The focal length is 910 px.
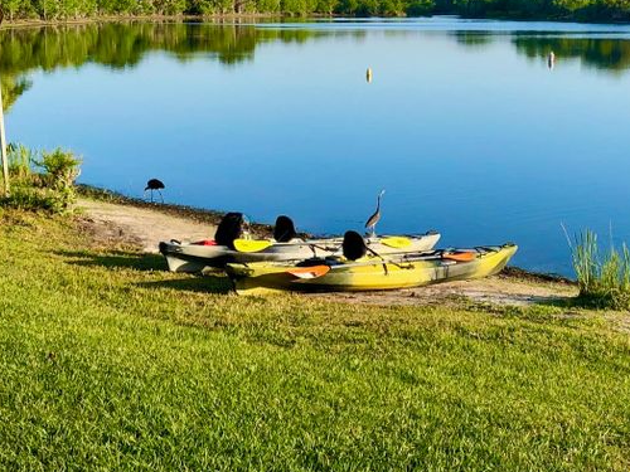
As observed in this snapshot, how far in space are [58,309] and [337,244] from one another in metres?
4.75

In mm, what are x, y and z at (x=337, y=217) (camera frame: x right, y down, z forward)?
(539, -455, 21823)

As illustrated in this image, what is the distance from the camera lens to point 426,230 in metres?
20.3

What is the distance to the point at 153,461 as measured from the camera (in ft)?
18.0

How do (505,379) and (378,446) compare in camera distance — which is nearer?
(378,446)

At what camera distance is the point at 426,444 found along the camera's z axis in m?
5.98

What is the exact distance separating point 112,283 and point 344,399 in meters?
5.16

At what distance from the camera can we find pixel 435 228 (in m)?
20.6

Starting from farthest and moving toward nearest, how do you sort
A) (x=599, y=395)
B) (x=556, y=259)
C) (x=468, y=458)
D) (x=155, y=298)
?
1. (x=556, y=259)
2. (x=155, y=298)
3. (x=599, y=395)
4. (x=468, y=458)

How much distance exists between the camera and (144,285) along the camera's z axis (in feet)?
37.4

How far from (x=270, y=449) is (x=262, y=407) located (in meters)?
0.80

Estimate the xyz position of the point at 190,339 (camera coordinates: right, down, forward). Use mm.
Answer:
(-1119, 936, 8587)

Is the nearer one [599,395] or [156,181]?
[599,395]

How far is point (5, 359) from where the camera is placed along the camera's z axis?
282 inches

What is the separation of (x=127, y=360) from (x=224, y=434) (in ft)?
5.84

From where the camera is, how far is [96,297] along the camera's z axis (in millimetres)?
10346

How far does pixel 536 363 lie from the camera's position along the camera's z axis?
8.42 m

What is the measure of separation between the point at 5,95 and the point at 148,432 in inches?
1639

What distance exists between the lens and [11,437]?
571 centimetres

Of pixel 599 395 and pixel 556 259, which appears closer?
pixel 599 395

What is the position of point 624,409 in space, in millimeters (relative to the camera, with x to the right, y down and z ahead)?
(2410, 1358, 7027)

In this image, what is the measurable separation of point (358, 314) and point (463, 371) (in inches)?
115

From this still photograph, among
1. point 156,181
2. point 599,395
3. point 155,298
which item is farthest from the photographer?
point 156,181
